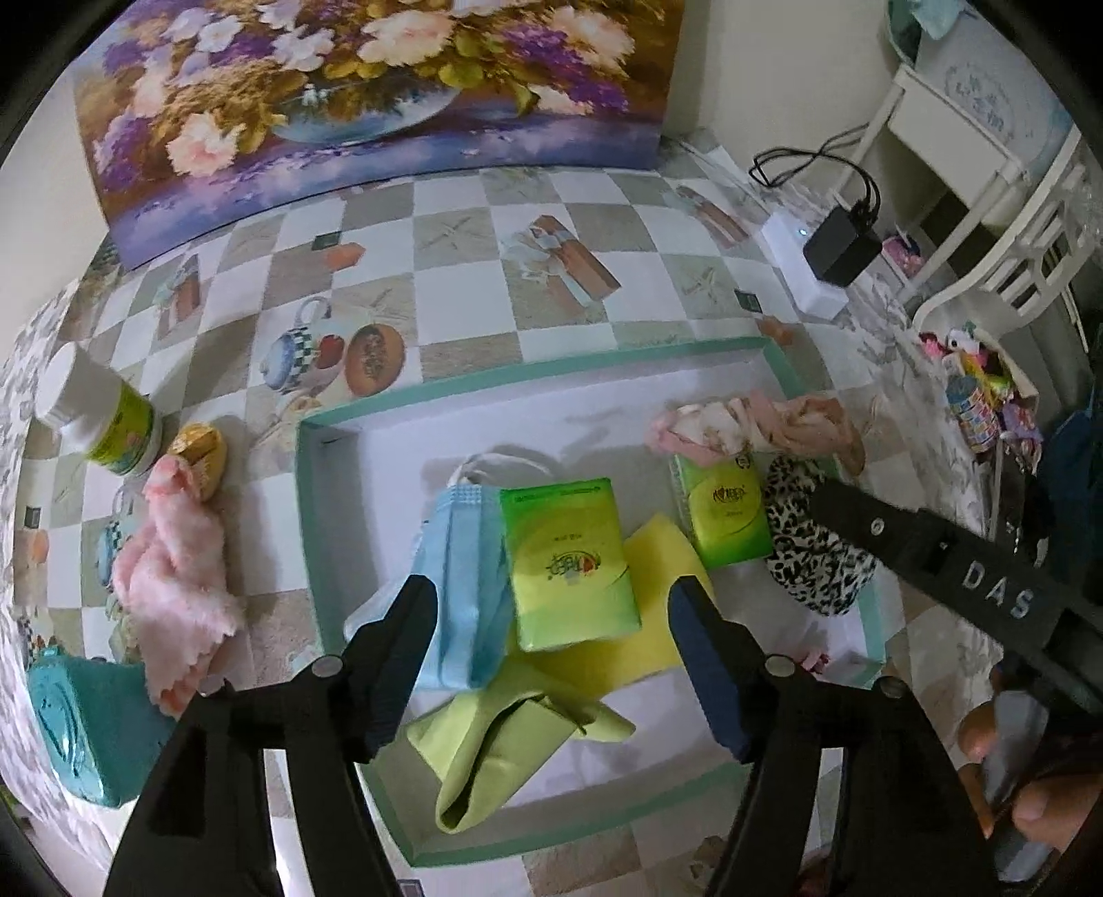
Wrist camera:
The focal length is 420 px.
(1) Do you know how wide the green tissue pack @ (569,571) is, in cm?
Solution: about 4.4 cm
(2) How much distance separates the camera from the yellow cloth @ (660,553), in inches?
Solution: about 7.3 in
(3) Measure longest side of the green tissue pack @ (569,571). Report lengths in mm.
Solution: about 62 mm
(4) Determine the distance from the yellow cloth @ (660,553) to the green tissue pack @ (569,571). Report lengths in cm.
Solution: about 5.3 cm
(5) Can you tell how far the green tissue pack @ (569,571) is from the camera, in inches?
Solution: about 6.1 in
